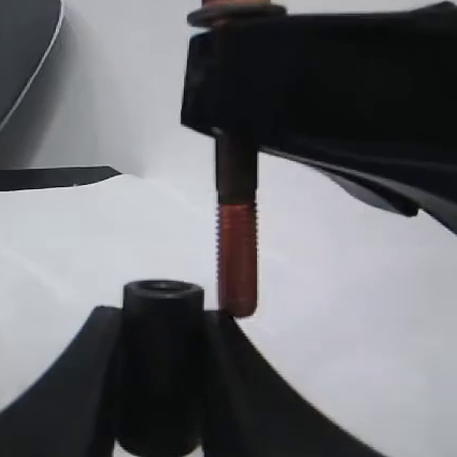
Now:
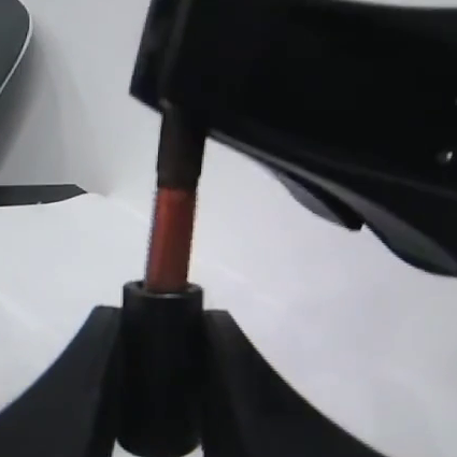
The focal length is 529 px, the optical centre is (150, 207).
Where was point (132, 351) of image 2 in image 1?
moved
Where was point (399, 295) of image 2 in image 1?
[446, 269]
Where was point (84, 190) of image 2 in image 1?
[118, 172]
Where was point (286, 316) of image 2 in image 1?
[327, 293]
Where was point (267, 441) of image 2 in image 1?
on the gripper
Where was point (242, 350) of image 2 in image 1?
on the gripper
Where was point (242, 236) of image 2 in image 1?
[279, 213]
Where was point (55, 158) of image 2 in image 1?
[89, 141]
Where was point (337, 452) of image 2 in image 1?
on the gripper
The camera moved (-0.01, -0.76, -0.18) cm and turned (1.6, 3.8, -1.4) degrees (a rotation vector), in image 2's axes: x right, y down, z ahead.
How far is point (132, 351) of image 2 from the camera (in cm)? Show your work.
Same point in image 1: it moved, so can't triangulate
Depth: about 10.5 cm
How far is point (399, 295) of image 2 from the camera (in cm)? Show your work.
Same point in image 1: (446, 269)
Lens distortion: small
Corrected for the turn = (446, 269) rotated by (-1.6, -3.8, 1.4) degrees = (401, 288)
Shift in y = 288 - 295 = -7 px, too small to triangulate
Depth: about 65.8 cm
